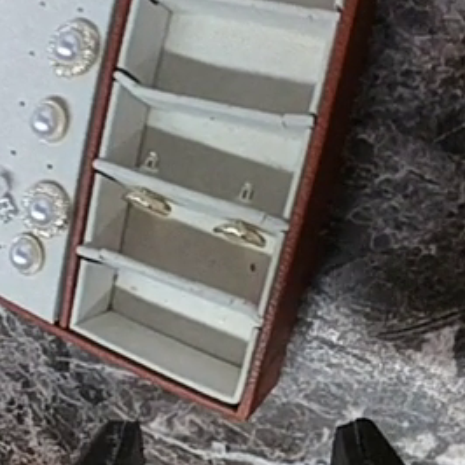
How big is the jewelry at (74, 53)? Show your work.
Physical size ≈ 1.5 cm
Edges: (74, 20), (74, 76)
Size in the image = 76 - 20 = 56 px
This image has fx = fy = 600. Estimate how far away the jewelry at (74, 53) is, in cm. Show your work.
Depth = focal length · physical size / size in the image = 600 · 1.5 / 56 = 16.1 cm
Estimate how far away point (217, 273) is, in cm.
16.4
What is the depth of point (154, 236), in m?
0.170
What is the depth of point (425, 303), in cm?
14.7
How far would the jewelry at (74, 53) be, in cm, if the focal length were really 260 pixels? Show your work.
Depth = focal length · physical size / size in the image = 260 · 1.5 / 56 = 7.0 cm
